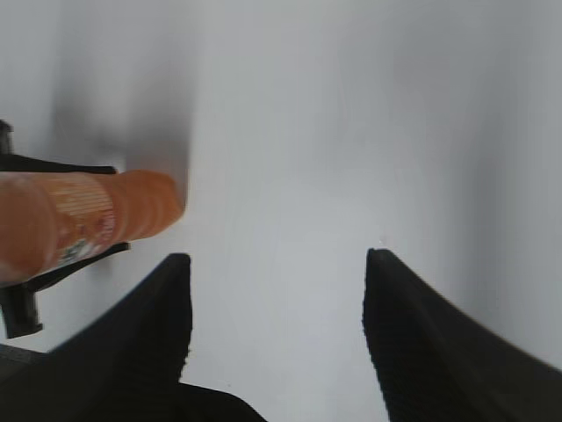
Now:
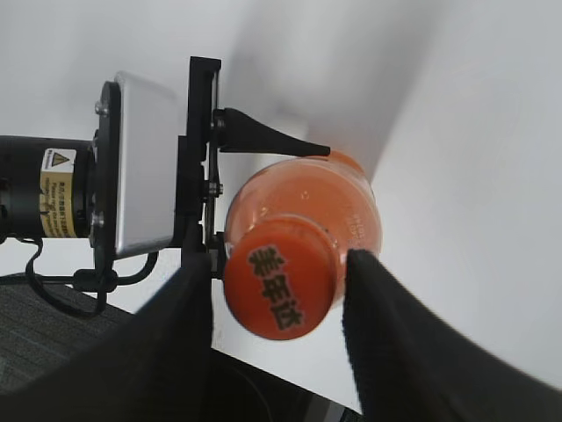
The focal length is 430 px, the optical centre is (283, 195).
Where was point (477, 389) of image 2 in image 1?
on the gripper
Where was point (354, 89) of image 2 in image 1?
[151, 116]
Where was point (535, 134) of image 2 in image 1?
[292, 116]
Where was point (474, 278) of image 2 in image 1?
[285, 246]
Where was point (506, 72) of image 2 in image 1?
[256, 74]
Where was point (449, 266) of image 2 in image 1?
[263, 242]
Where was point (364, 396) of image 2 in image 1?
on the gripper
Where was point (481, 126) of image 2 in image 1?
[252, 121]
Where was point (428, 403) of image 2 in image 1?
on the gripper
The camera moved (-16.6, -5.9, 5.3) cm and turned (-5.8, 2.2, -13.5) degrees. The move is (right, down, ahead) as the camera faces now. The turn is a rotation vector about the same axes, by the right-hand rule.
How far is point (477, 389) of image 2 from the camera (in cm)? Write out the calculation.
In image 1: it moves with the camera, so can't triangulate
Estimated depth ≈ 6.2 cm
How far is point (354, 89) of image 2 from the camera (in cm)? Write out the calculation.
In image 1: (151, 116)
Lens distortion: small
Corrected for the turn = (151, 116) rotated by (5.8, -2.2, 13.5) degrees = (157, 37)
Disparity in x = 157 - 354 = -197 px
Pixels from centre = 157 - 283 = -126 px
Depth = (focal length · move right - pixels from centre · move ahead) / disparity = (430 · (-16.6) - (-126) · 5.3) / (-197) = (-7138 - (-667.8)) / (-197) = -6470.2 / (-197) = 32.8 cm
